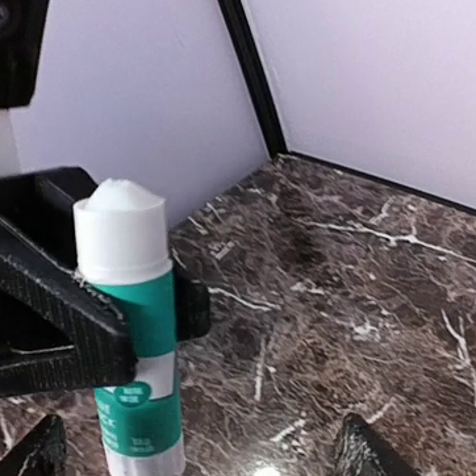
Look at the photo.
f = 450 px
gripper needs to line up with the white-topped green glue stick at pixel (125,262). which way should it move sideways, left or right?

left

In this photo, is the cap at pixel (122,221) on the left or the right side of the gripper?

left

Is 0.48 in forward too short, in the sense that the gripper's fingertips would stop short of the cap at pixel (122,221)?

Yes.

